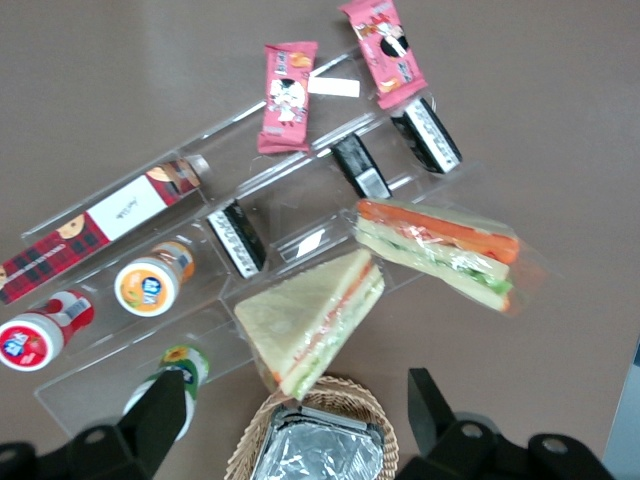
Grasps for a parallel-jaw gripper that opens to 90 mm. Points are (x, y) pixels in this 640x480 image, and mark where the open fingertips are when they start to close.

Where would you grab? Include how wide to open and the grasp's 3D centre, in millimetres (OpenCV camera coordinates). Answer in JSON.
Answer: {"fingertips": [[259, 97], [317, 103]], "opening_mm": 67, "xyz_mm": [-42, -163, 447]}

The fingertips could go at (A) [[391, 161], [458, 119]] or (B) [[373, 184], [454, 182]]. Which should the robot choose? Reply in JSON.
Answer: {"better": "A", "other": "slips"}

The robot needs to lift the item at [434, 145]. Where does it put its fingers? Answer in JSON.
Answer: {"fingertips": [[403, 155], [446, 124]]}

